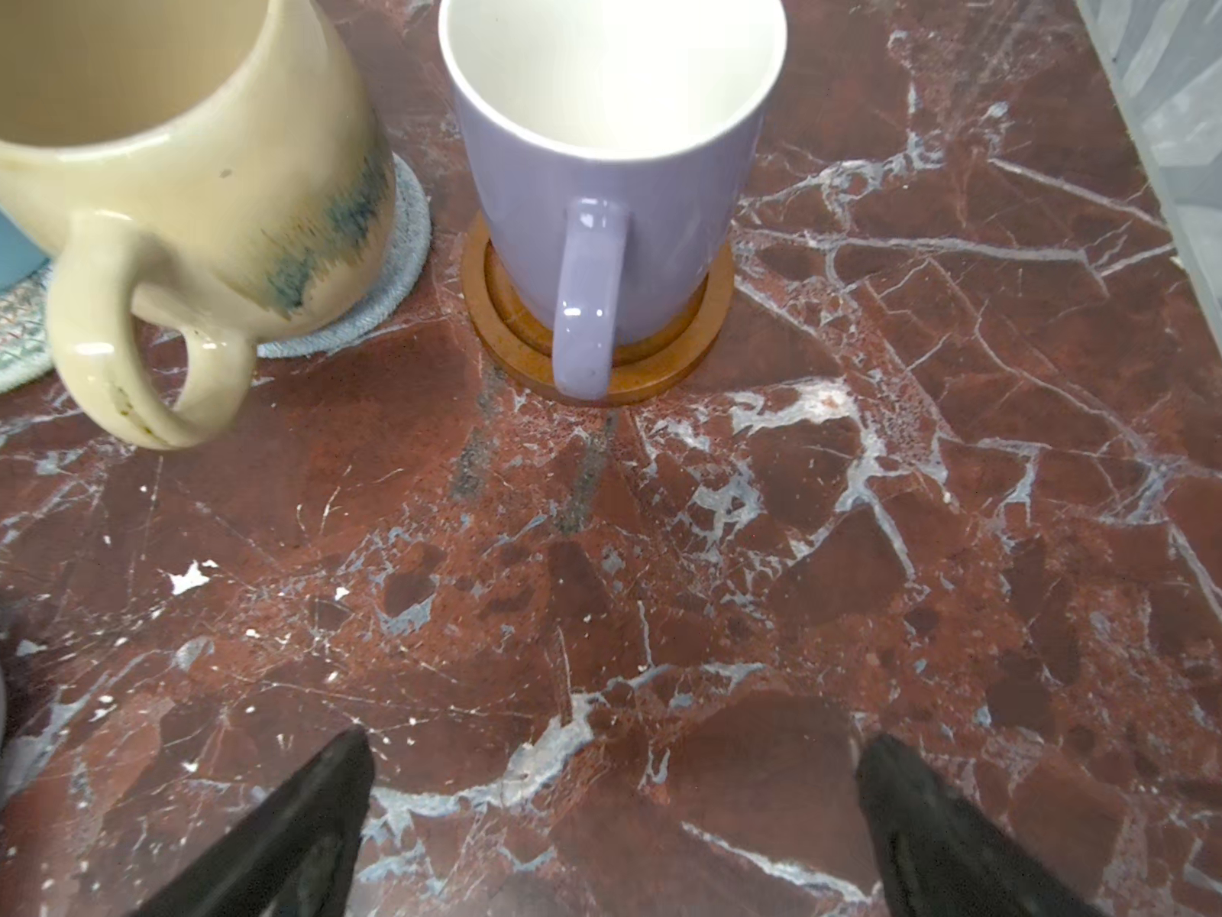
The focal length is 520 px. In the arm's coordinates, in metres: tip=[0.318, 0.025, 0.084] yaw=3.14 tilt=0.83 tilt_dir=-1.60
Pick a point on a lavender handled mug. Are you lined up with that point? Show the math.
Lavender handled mug: pixel (656, 207)
Going straight down, the gripper lands at: (595, 720)
Error right in the picture ≈ 0.015 m
Error up in the picture ≈ 0.115 m
Picture right, in the arm's axes = (cos(yaw), sin(yaw)) = (cos(3.14), sin(3.14)) = (-1.000, 0.002)
Picture up, in the arm's axes = (-sin(yaw), cos(yaw)) = (-0.002, -1.000)
Move = error right × picture right + error up × picture up = 0.015 × (-1.000, 0.002) + 0.115 × (-0.002, -1.000) = (-0.015, -0.115) m
New position = tip + move = (0.318, 0.025) + (-0.015, -0.115) = (0.303, -0.090) m
Distance to move = √((-0.015)² + (-0.115)²) = 0.116 m
Lined up (within 0.02 m)? 0.116 ≥ 0.02, so no
